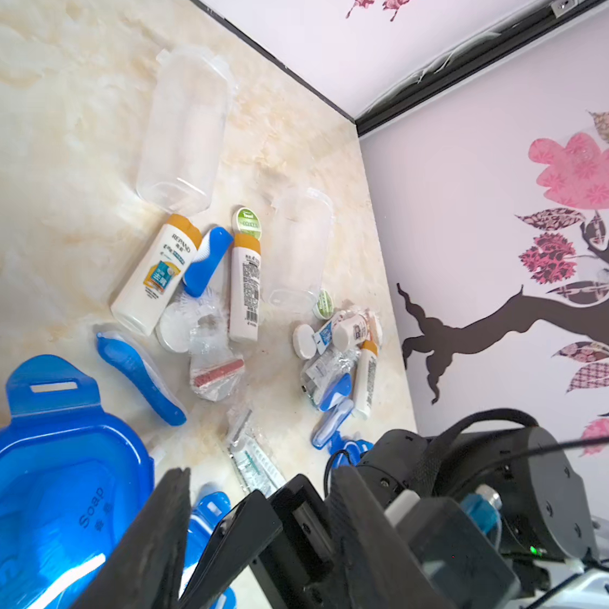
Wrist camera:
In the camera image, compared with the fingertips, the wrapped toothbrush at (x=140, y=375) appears higher.
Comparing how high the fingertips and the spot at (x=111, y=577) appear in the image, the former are higher.
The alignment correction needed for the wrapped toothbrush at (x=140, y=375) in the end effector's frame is 98 mm left and 115 mm down.
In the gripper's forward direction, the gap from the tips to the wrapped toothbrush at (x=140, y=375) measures 180 mm.
